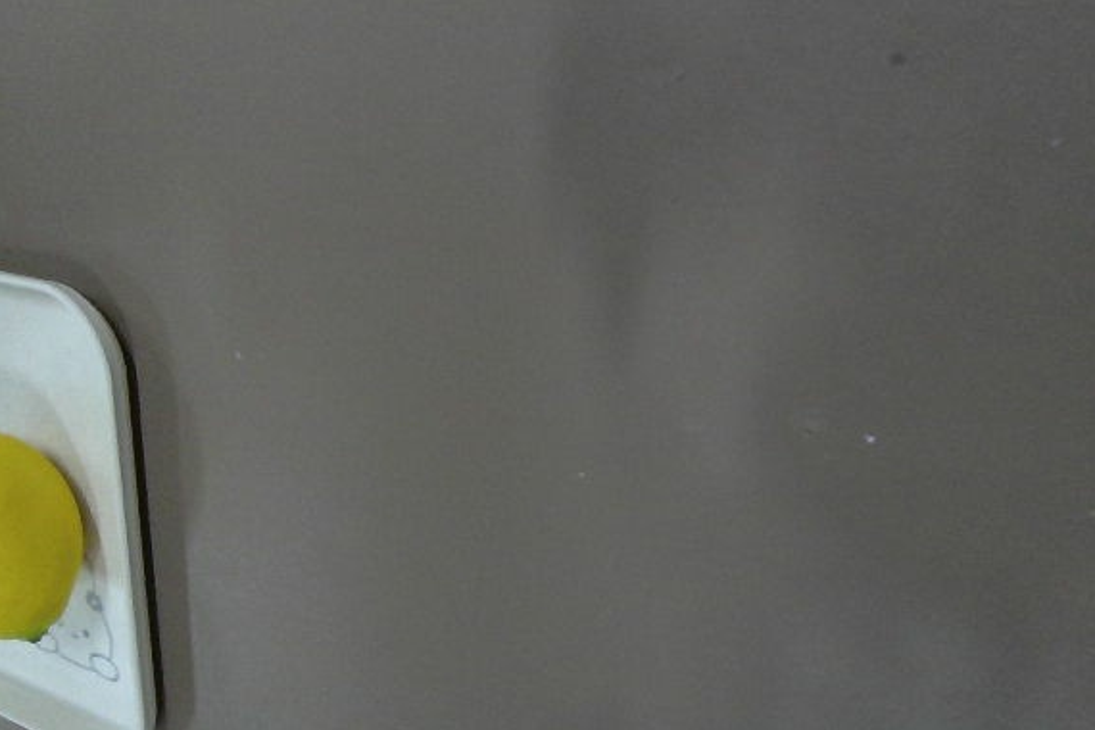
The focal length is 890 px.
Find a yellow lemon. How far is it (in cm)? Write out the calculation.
Location: (39, 531)
Edge pixels: (38, 452), (38, 638)
Size in pixels = 638 − 452 = 186 px
Physical size ≈ 7.6 cm
Depth = focal length × physical size ÷ size in pixels = 890 × 7.6 ÷ 186 = 36.4 cm
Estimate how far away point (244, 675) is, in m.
0.367
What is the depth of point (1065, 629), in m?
0.223
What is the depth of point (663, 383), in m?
0.253
